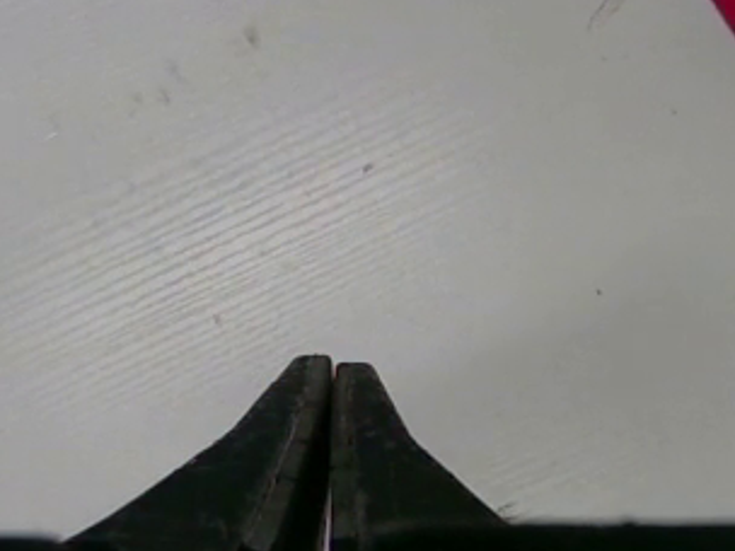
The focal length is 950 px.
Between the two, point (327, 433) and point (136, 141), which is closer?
point (327, 433)

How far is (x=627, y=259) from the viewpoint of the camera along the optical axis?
33.7 centimetres

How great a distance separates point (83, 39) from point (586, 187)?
18.6 centimetres

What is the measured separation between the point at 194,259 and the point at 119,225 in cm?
2.9

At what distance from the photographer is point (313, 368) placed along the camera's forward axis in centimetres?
13.9

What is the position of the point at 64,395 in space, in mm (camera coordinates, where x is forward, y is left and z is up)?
(326, 105, -41)

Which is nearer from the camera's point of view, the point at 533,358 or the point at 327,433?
the point at 327,433

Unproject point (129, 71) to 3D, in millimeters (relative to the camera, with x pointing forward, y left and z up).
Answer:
(334, 84, 72)

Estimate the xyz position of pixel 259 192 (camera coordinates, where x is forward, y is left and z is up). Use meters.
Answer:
(0.333, 0.038, 0.029)

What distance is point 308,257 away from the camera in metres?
0.332

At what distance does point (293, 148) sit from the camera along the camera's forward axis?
334 millimetres

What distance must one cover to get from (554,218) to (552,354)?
0.048 m

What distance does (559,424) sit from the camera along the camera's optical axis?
0.333 m

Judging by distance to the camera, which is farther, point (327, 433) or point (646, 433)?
point (646, 433)

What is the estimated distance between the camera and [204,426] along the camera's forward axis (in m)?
0.328

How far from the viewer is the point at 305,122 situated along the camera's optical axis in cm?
33.5

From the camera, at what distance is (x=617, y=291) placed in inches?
13.24

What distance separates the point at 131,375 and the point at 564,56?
0.191m

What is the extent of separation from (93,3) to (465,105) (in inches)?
5.40

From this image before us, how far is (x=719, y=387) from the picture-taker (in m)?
0.336

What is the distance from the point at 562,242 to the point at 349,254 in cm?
7.6
